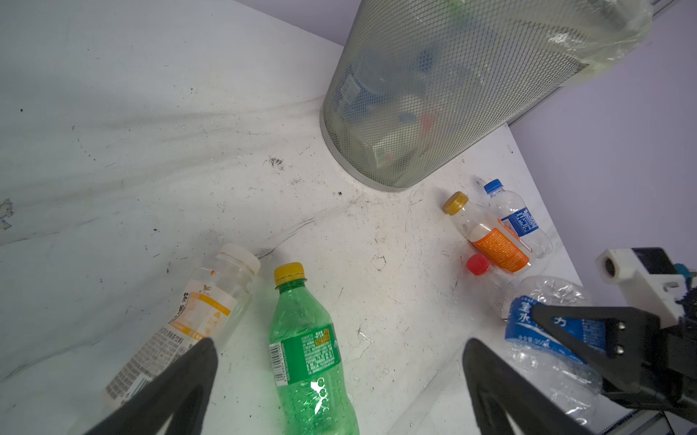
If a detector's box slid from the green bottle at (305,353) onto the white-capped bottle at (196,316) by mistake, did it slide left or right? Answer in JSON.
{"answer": "left"}
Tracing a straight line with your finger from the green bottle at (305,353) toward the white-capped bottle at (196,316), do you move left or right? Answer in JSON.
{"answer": "left"}
